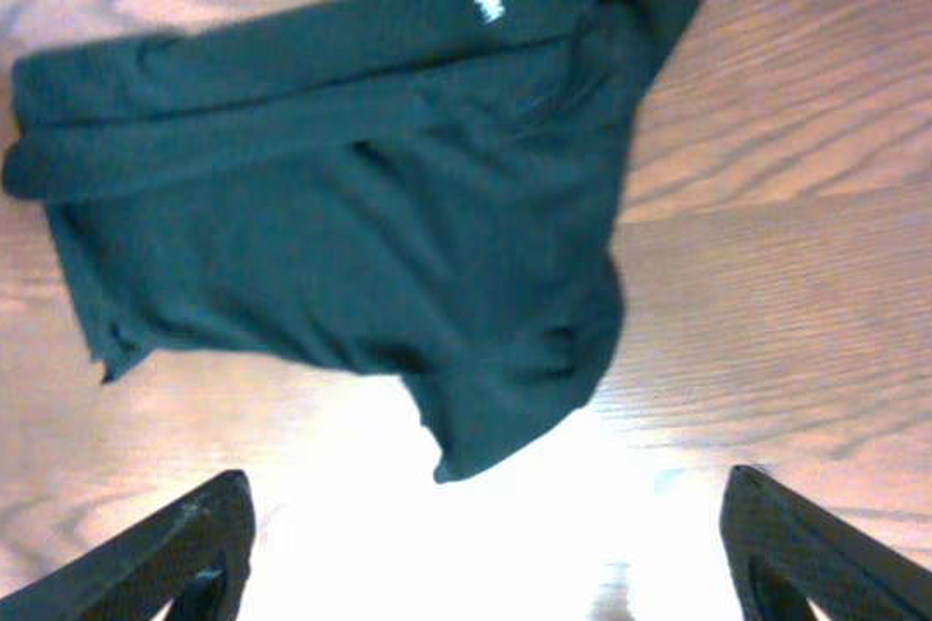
Q1. What is the Euclidean distance from the gripper fingertips to the cloth at pixel (321, 173)?
A1. 40.1 centimeters

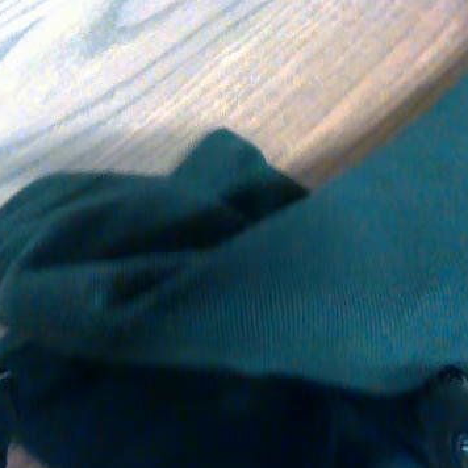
Q2. What is the Euclidean distance from the gripper fingertips to the cloth at pixel (210, 297)?
A2. 2.5 centimeters

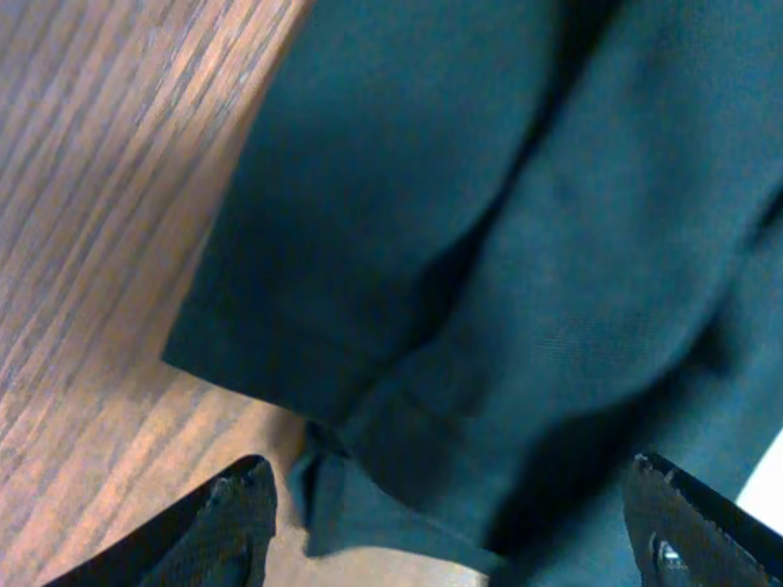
Q3. What is the Euclidean distance from the gripper fingertips to the cloth at pixel (591, 206)?
A3. 8.4 centimeters

